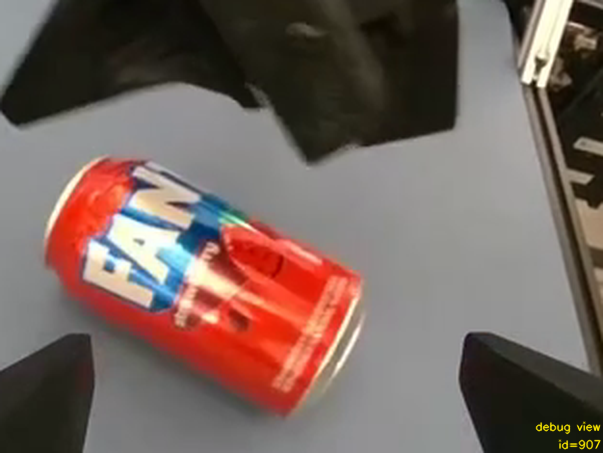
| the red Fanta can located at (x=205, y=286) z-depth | 0.22 m |
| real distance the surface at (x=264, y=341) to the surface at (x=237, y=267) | 0.03 m |
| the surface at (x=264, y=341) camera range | 0.22 m |
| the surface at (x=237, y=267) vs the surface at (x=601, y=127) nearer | The surface at (x=237, y=267) |
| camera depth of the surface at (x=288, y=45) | 0.13 m |
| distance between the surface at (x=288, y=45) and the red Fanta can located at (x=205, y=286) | 0.12 m |
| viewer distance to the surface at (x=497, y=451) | 0.10 m |
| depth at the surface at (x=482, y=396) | 0.10 m |
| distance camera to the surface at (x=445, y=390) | 0.32 m |
